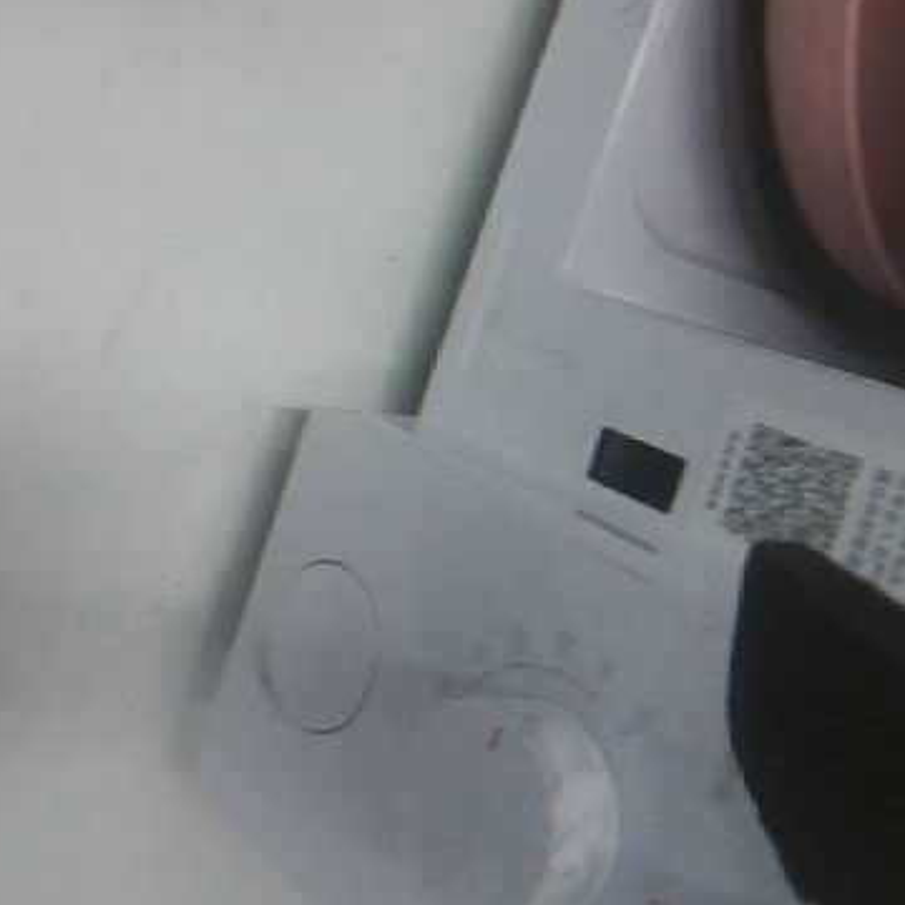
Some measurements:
### Is the plate at <886, 76> sitting left or right of the dial at <534, 788> in the photo?
A. right B. left
A

### Would the gripper fingertips undershoot the dial at <534, 788> given a forward move of 0.1 m?
A. No B. Yes
A

### As seen in the frame, should the plate at <886, 76> be carried up or down to reach the dial at <534, 788>?
A. down B. up
A

